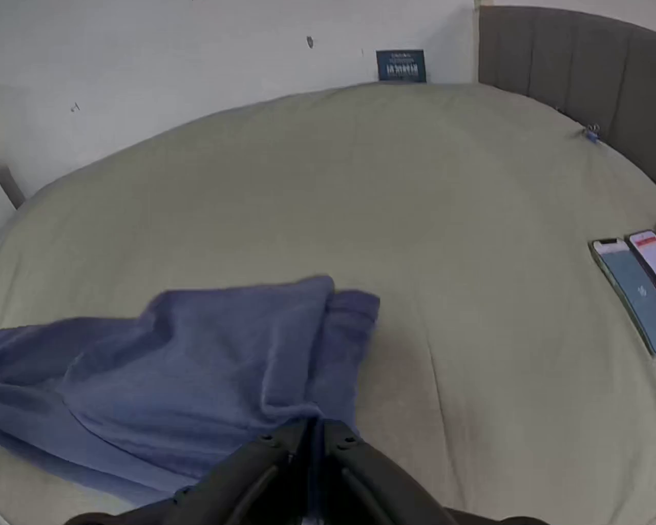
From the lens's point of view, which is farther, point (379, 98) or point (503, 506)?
point (379, 98)

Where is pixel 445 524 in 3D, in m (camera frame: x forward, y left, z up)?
(0.042, -0.026, -0.055)

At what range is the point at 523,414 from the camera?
0.143 meters

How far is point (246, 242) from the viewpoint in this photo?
0.288 meters

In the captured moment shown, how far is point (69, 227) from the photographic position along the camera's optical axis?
0.437 metres

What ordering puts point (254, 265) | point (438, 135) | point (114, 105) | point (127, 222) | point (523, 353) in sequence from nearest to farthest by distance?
point (523, 353) → point (254, 265) → point (127, 222) → point (438, 135) → point (114, 105)

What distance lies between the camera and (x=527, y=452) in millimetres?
126

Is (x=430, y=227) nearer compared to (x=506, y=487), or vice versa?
(x=506, y=487)

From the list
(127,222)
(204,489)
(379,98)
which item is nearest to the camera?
(204,489)

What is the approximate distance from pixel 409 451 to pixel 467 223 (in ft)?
0.715

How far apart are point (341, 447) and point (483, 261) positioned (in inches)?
8.38

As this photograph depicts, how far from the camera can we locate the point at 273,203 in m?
0.334

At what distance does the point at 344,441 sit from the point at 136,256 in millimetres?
331

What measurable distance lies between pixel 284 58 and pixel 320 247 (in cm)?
91.9

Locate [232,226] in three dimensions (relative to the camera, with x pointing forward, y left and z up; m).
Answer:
(0.314, 0.106, 0.042)

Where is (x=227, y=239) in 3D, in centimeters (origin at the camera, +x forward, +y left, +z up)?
(29.7, 10.6, 2.5)

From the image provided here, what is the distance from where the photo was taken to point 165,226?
0.340 metres

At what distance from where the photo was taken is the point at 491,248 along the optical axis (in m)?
0.243

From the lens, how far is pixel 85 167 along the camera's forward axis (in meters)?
0.942

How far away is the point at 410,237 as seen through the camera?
265mm

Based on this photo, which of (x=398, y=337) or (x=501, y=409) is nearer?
(x=501, y=409)

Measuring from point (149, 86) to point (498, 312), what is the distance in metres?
1.226

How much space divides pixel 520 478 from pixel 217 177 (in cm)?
49.3
